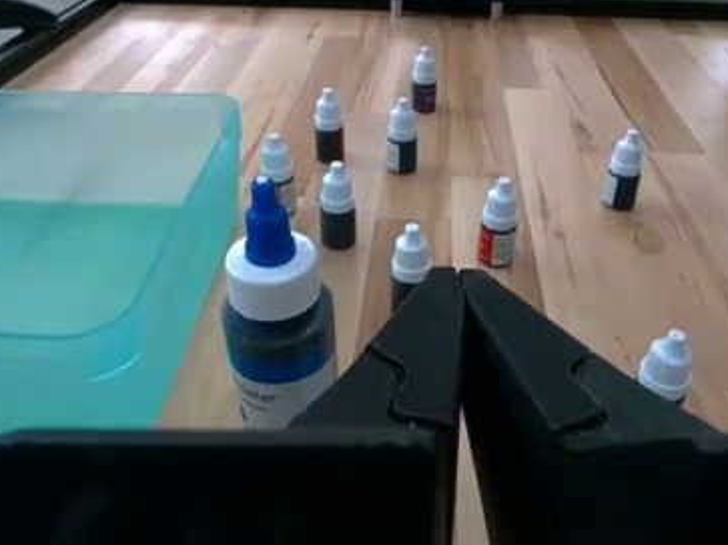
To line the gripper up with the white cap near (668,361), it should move 8.4 cm right and 8.2 cm down.
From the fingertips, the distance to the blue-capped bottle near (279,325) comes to 9.2 cm.
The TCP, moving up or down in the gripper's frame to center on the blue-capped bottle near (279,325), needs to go 4.4 cm down.
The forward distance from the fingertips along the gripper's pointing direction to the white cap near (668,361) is 10.3 cm.
